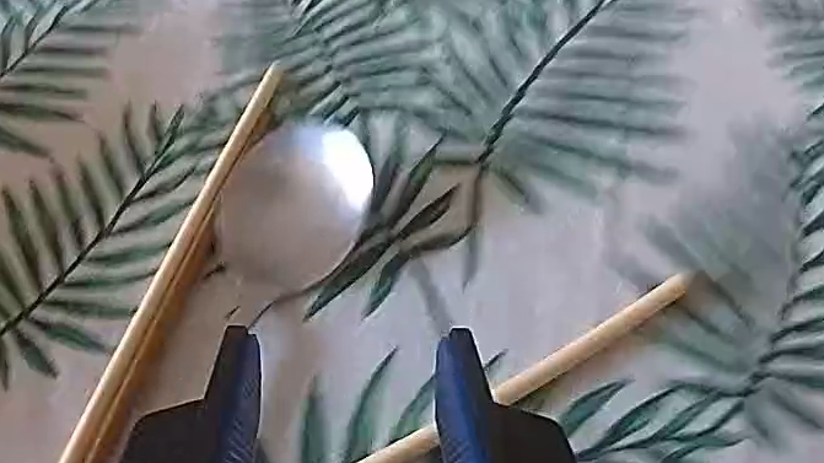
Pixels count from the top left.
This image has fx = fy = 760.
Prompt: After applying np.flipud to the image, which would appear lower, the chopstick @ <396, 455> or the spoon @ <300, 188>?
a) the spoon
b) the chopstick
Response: a

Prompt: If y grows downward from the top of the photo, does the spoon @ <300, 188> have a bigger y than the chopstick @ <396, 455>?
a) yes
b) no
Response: b

